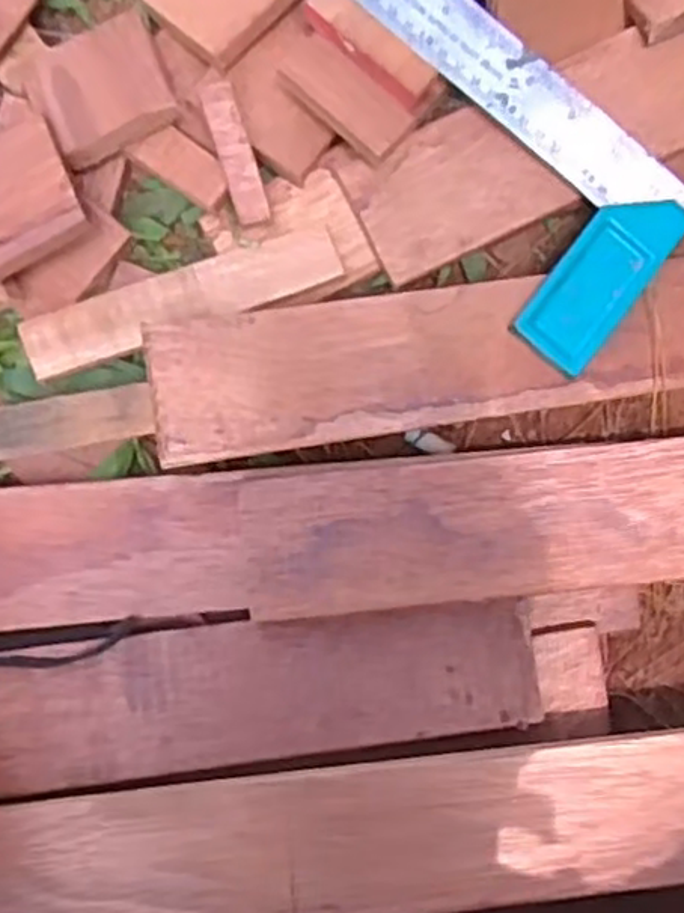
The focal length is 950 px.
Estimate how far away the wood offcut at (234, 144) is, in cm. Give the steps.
Endpoints: (210, 78), (258, 225)
Real span ≈ 7.3 cm
Apparent span = √((258 - 210)² + (225 - 78)²) = 155 px
Depth = focal length · real span / apparent span = 950 · 7.3 / 155 = 44.7 cm
